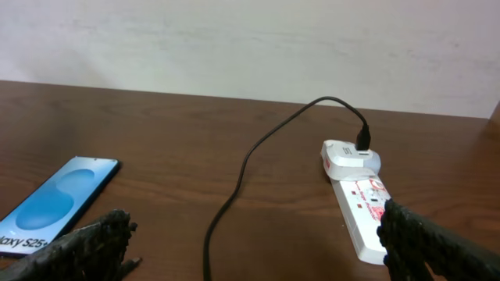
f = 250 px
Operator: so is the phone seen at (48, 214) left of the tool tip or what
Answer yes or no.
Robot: yes
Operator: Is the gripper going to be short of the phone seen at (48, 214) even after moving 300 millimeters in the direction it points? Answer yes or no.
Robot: no
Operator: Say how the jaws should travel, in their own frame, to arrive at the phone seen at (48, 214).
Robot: left: 222 millimeters, down: 120 millimeters, forward: 145 millimeters
